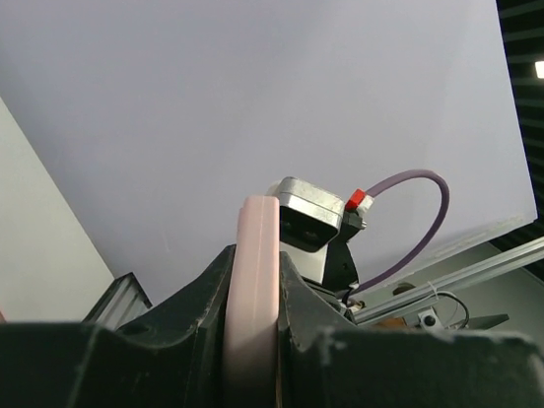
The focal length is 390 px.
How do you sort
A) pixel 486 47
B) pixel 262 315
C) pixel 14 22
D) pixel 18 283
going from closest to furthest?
pixel 262 315 → pixel 18 283 → pixel 14 22 → pixel 486 47

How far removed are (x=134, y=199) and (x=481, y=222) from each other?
788 mm

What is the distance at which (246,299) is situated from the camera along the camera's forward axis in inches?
3.66

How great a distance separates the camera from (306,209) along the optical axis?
230 millimetres

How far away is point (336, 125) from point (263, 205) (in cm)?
71.3

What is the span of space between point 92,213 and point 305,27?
1.849ft

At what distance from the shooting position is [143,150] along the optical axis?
0.769 m

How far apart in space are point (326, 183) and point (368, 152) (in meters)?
0.110

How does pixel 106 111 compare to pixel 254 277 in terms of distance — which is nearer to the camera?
pixel 254 277

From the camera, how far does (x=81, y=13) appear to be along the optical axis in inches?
27.12

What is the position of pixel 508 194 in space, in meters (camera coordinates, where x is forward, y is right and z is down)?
(0.898, 0.550, -0.022)

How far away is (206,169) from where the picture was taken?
798mm

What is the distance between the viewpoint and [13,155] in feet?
2.115

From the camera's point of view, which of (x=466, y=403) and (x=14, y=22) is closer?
(x=466, y=403)

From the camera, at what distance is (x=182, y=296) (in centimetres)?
9.5

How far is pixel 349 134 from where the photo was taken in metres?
0.816

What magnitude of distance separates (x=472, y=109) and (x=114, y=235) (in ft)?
2.650

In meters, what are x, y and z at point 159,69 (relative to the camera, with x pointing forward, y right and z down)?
(0.730, -0.212, -0.253)

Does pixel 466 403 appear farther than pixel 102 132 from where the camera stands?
No

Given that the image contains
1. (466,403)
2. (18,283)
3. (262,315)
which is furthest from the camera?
(18,283)

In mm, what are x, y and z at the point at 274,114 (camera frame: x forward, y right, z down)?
(784, 5, -179)

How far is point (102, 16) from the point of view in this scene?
2.276ft

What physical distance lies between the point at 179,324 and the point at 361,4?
0.804 metres
